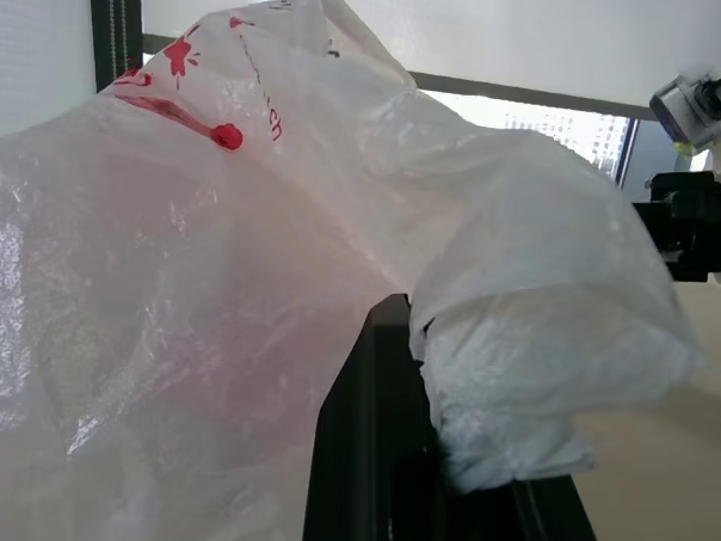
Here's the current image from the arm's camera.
the surface at (486, 40) depth value = 82.6 centimetres
the surface at (8, 411) depth = 12.7 centimetres
camera range to the surface at (137, 391) = 11.9 centimetres
less depth (the surface at (193, 59) vs the surface at (689, 333)) = the surface at (689, 333)
distance to the surface at (540, 11) minus distance to the surface at (322, 467) = 76.5 centimetres
3D dist the surface at (8, 411) to the surface at (689, 333) = 15.7 centimetres
distance the surface at (540, 11) to the surface at (193, 59) = 85.2 centimetres
d(the surface at (486, 40), the surface at (137, 391)) = 87.7 centimetres
